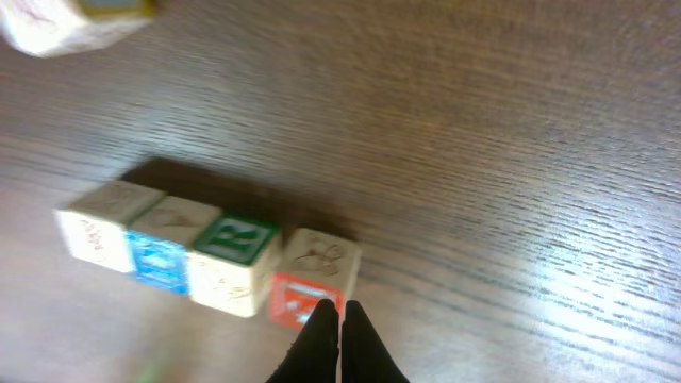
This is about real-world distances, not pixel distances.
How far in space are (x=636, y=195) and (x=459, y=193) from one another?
56 millimetres

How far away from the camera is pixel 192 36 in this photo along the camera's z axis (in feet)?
0.41

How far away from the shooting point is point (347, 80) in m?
0.12

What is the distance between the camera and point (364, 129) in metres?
0.12

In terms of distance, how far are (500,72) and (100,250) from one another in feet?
0.57

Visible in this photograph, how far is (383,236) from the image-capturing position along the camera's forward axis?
14.6 centimetres

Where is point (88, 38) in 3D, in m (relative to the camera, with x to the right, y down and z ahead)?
(-0.088, -0.053, 0.120)

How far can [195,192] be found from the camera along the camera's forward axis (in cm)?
16.0

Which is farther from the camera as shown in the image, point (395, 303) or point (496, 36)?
point (395, 303)

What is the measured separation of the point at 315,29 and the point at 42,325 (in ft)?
1.05

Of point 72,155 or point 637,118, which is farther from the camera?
point 72,155

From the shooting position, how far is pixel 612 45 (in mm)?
95

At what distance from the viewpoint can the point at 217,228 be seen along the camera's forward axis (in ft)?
0.49

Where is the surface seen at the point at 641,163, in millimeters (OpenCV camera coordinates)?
(95, -8, 107)

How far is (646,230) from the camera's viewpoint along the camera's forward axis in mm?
117

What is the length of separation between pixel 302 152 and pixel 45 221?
17.6 centimetres

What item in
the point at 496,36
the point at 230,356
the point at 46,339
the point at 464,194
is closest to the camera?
the point at 496,36

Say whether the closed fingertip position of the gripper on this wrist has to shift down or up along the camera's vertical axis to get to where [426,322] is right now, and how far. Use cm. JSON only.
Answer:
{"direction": "down", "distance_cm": 2.8}

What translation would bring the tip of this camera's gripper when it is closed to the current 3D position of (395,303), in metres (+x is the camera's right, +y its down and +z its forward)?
(0.028, 0.019, 0.068)

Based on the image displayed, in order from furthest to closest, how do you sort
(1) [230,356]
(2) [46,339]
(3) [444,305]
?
(2) [46,339] > (1) [230,356] > (3) [444,305]

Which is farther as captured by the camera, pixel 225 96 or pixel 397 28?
pixel 225 96

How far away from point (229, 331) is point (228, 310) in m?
0.07

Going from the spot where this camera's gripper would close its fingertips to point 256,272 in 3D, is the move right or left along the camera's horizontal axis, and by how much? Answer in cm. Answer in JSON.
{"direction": "left", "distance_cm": 3.2}

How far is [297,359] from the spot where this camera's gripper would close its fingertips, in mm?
34

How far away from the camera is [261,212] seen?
156mm

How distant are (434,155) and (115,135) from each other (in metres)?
0.14

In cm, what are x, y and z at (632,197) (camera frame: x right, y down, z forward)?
(9.8, 0.2, 11.3)
